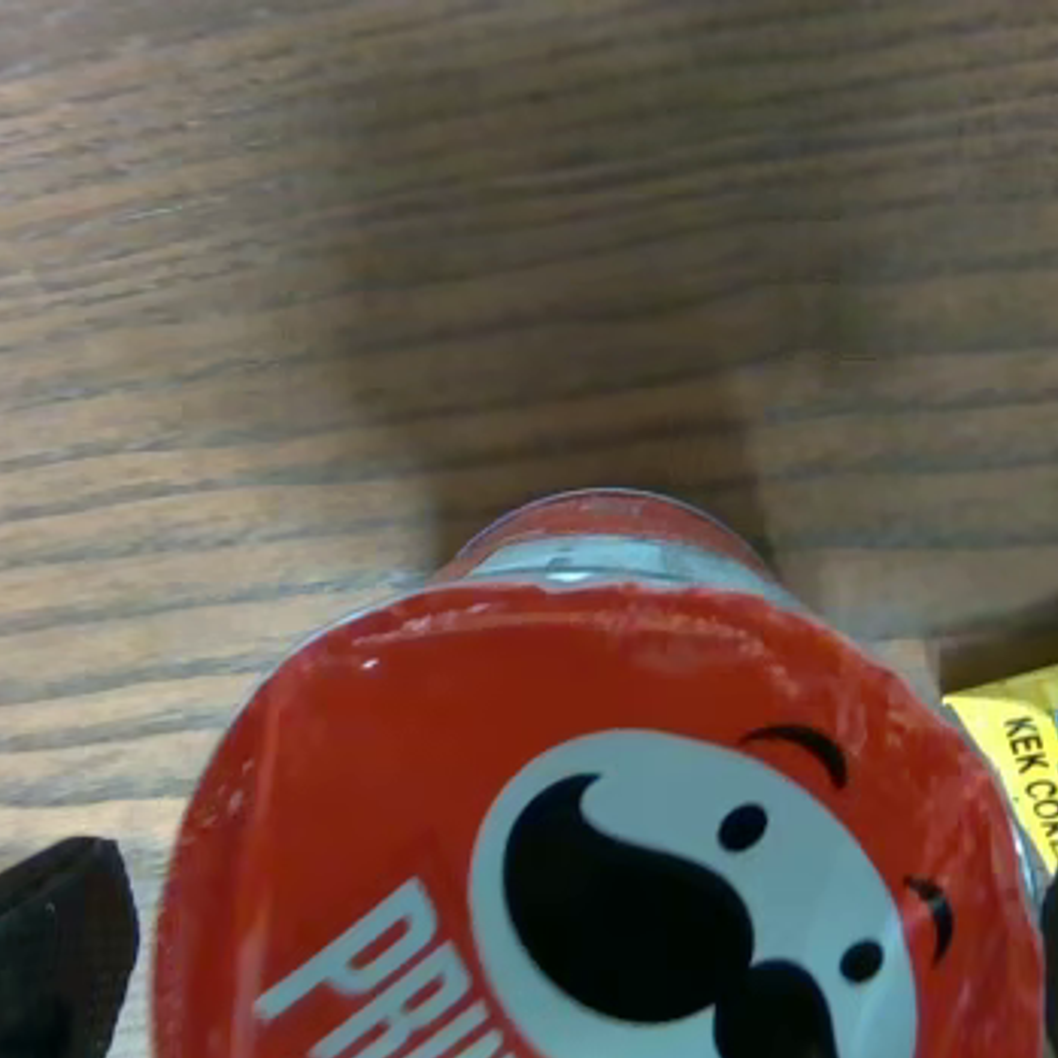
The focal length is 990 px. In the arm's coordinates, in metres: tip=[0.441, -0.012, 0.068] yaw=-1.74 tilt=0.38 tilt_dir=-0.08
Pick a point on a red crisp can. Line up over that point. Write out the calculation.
Red crisp can: at (592, 850)
Spot straight below the gripper: (567, 895)
Offset right in the image ≈ 0.003 m
Offset up in the image ≈ 0.014 m
Image right, in the arm's axes = (cos(yaw), sin(yaw)) = (cos(-1.74), sin(-1.74)) = (-0.168, -0.986)
Image up, in the arm's axes = (-sin(yaw), cos(yaw)) = (0.986, -0.168)
Move = offset right × image right + offset up × image up = 0.003 × (-0.168, -0.986) + 0.014 × (0.986, -0.168) = (0.013, -0.005) m
New position = tip + move = (0.441, -0.012) + (0.013, -0.005) = (0.454, -0.017) m
Length of the move = √(0.013² + (-0.005)²) = 0.014 m
Lined up already (within 0.02 m)? 0.014 < 0.02, so yes
